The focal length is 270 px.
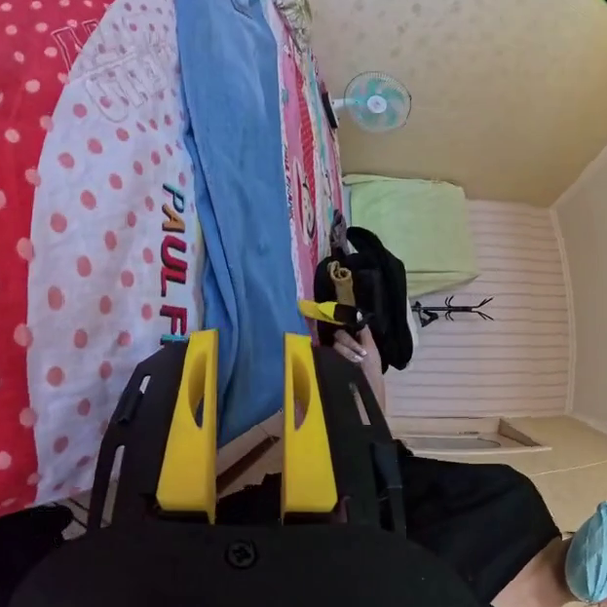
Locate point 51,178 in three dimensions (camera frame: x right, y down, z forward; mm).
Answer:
(-116, -67, 89)

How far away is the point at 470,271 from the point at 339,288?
2.38 meters

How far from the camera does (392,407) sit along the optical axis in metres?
2.67

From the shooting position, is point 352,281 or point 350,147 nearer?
point 352,281

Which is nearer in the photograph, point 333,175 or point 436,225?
point 333,175

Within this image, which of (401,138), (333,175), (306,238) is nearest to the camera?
(306,238)

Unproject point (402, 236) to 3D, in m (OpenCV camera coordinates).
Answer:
(0.959, -0.651, 2.564)

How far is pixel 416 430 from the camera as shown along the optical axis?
2553mm

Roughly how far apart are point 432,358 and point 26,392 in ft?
10.01

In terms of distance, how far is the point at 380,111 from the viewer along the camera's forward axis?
1473mm

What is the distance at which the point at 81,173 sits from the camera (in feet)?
0.35

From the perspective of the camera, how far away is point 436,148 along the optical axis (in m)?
2.18

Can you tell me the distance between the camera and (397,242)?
255.9 cm

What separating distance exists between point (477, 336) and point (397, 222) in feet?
4.72

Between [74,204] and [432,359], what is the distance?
3.04m

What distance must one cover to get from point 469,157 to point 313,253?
2.49 metres

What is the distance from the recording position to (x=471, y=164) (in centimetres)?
228.7

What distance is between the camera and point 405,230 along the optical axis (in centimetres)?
257.1

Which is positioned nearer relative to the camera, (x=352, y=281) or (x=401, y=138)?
(x=352, y=281)

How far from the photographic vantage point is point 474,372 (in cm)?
257.2

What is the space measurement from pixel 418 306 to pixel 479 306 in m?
0.69

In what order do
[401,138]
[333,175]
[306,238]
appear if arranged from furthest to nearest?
[401,138] > [333,175] > [306,238]

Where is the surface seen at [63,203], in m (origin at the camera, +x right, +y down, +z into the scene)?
(-0.112, -0.054, 0.096)
